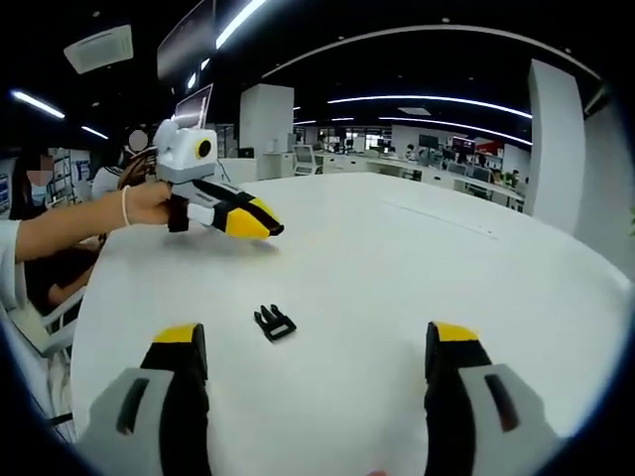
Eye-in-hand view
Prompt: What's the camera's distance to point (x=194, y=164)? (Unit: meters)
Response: It's 0.216 m away.

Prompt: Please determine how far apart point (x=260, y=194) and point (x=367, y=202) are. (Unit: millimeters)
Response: 285 mm or so.

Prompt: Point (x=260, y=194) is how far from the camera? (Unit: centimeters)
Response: That's 54.0 cm.

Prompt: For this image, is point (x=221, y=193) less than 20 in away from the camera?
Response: yes

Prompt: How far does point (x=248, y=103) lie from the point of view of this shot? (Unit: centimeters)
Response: Somewhere near 424.6 cm.

